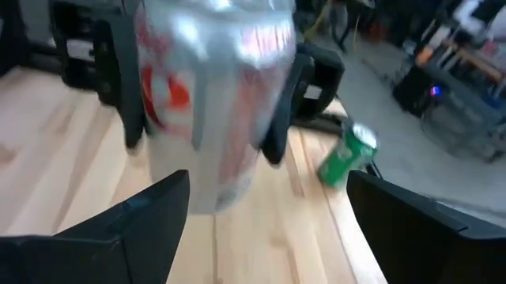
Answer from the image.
Q: If a depth cutoff kept only the closer of the silver can seen at x=217, y=44 and the green can seen at x=352, y=154, would the silver can seen at x=217, y=44 be kept?
A: yes
Q: To get the silver can seen at x=217, y=44 sharp after focusing on the green can seen at x=352, y=154, would the focus have to move farther out?
A: no
Q: If this photo is mirrored horizontally, which side of the green can seen at x=352, y=154 will the silver can seen at x=217, y=44 be on, left or right?
A: right
Q: Which edge should a side-to-side scan start from, right or left, if the silver can seen at x=217, y=44 is meant to come after the green can seen at x=352, y=154?
A: right
